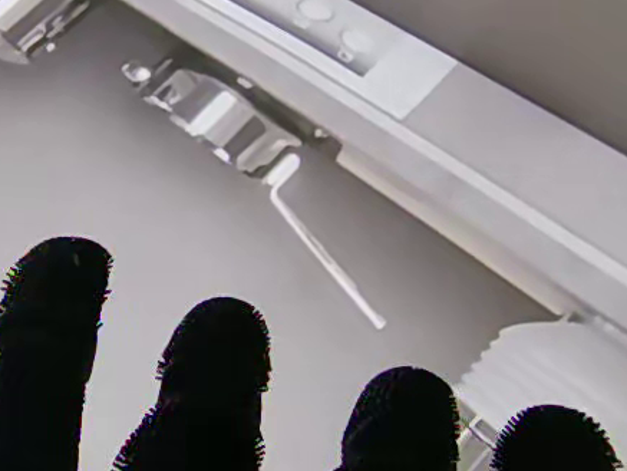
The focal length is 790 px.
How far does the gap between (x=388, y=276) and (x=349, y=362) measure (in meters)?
0.058

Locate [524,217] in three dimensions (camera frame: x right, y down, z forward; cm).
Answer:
(12.1, -1.2, 51.5)

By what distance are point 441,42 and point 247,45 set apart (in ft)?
0.438

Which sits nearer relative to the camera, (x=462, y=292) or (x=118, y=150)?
(x=462, y=292)

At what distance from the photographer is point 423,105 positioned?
1.791 ft

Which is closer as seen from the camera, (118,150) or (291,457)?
(291,457)

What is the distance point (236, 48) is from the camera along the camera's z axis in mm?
576

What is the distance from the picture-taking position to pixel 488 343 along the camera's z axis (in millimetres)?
492

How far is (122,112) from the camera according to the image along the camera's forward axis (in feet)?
1.867

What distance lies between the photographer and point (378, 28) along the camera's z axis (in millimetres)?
569

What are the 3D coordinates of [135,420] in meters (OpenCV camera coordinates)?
(-0.110, 0.114, 0.484)

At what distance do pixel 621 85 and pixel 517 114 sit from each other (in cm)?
9.8

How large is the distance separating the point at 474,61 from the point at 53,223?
0.303 metres

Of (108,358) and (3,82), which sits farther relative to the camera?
(3,82)

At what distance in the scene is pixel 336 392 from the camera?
0.485 meters

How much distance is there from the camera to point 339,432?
18.76 inches

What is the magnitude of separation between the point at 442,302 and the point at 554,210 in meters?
0.087

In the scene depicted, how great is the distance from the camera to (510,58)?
498 millimetres

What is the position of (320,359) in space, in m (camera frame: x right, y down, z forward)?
(0.001, 0.073, 0.493)

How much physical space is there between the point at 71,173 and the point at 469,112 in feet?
0.904

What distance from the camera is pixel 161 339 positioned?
0.501 m
